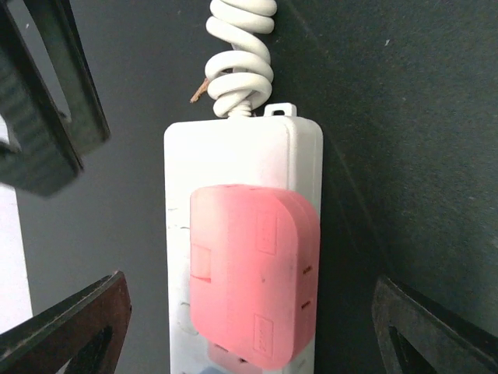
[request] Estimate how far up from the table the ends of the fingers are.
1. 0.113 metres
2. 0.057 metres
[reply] 2. 0.057 metres
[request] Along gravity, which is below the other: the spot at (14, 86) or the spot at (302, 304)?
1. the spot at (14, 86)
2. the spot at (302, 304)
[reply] 2. the spot at (302, 304)
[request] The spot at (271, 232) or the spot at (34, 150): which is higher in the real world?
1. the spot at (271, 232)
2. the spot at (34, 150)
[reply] 2. the spot at (34, 150)
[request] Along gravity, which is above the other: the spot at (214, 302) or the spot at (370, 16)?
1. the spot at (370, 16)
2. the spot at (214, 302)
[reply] 2. the spot at (214, 302)
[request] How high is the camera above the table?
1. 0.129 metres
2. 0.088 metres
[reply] 1. 0.129 metres
